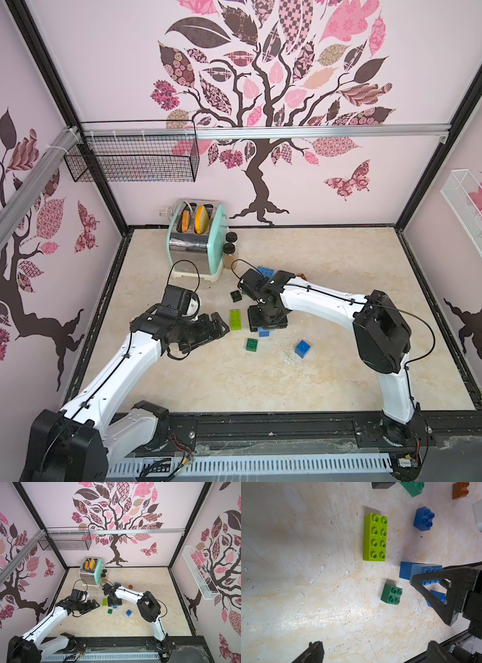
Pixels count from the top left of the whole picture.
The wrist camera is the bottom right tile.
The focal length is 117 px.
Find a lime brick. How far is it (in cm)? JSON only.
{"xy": [375, 537], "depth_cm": 17.5}
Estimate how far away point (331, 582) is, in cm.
17.1
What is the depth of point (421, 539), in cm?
26.2
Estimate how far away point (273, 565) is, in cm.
13.2
